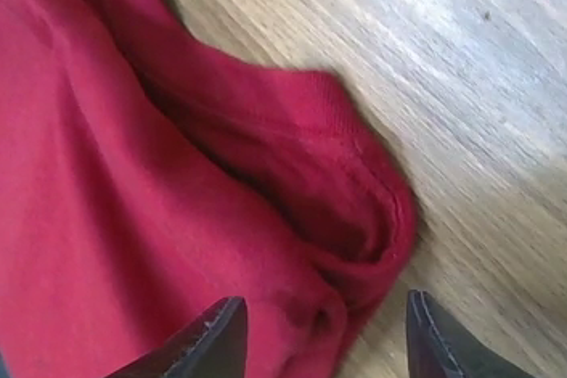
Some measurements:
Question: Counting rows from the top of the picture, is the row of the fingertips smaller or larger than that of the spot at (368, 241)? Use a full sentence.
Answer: The row number is larger for the fingertips.

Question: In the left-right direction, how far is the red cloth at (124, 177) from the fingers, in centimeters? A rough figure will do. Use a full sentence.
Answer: With respect to the gripper tips, the lateral displacement of the red cloth at (124, 177) is 6 cm to the left.

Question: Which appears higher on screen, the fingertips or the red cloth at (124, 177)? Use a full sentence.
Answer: The red cloth at (124, 177) is higher in the image.

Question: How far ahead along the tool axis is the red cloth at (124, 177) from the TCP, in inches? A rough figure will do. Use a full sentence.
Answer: For the fingertips to be even with the red cloth at (124, 177), the arm must advance 2 in.

